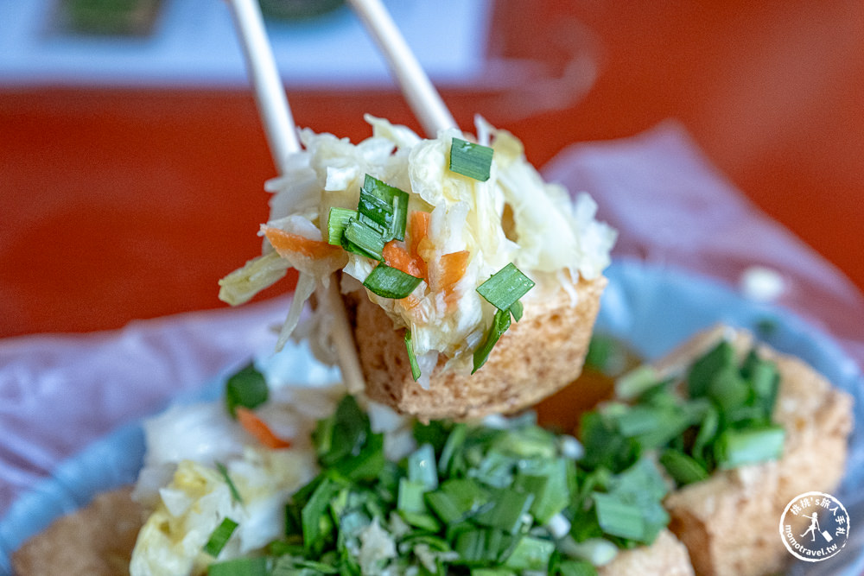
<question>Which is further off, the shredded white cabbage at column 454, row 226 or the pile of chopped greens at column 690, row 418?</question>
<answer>pile of chopped greens</answer>
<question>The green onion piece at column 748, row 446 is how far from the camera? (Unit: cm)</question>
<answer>21.8</answer>
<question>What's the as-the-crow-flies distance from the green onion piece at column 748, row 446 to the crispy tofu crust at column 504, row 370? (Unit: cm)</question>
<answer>6.7</answer>
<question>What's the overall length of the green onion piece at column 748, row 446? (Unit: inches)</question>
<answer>0.6</answer>
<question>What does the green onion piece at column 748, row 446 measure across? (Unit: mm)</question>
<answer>7</answer>
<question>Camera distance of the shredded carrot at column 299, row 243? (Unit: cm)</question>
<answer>16.4</answer>
